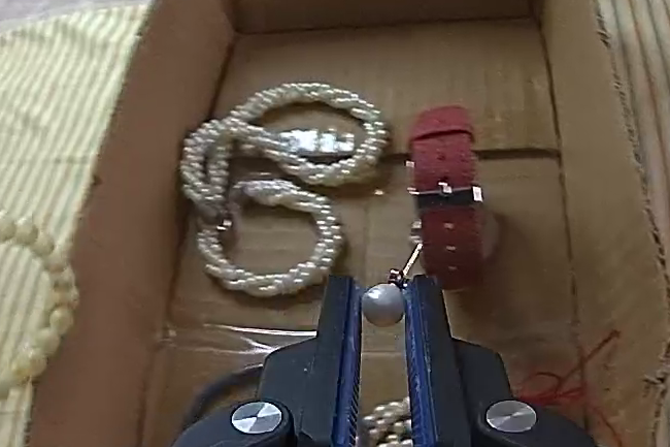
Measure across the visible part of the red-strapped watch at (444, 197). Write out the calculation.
Real size ≈ 2.0 cm
Edge pixels: (415, 203), (481, 191)
Size in the image = sqrt((481 - 415)^2 + (203 - 191)^2) = 67 px
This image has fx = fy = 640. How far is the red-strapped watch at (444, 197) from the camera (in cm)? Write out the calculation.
Depth = focal length * real size / size in the image = 640 * 2.0 / 67 = 19.1 cm
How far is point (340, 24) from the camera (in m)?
0.309
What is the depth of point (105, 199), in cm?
20.6
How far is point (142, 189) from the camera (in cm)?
22.9
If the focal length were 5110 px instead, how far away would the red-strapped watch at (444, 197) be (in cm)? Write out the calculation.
Depth = focal length * real size / size in the image = 5110 * 2.0 / 67 = 152.5 cm
